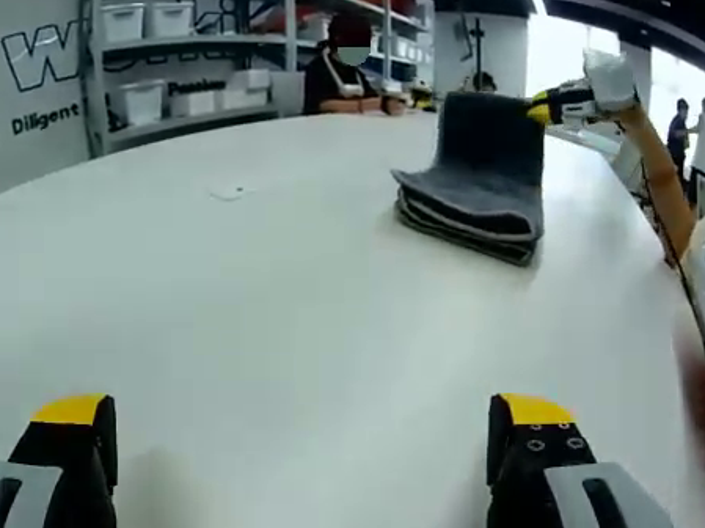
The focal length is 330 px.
From the camera's point of view, is the surface at (135, 343) more than 300 mm away? no
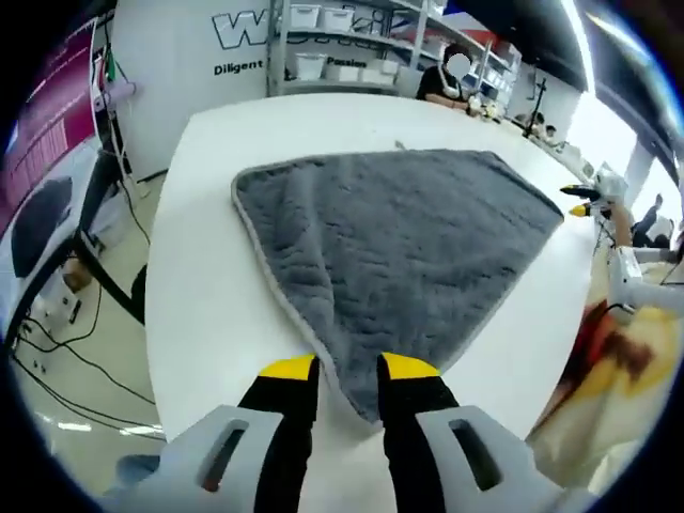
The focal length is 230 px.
From the camera's point of view, is the surface at (376, 120) more than 330 mm away? yes
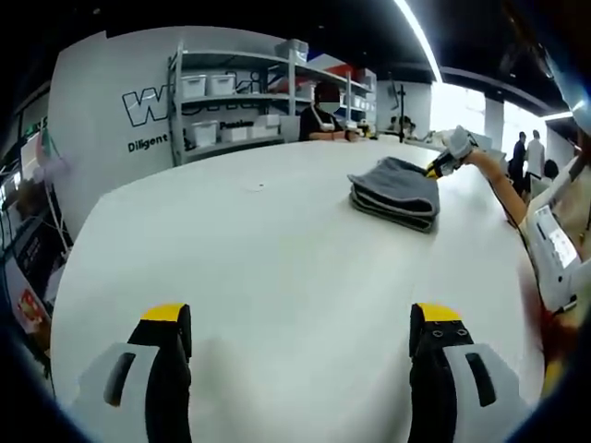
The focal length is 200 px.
From the camera's point of view, is the surface at (375, 239) more than 170 mm away? yes
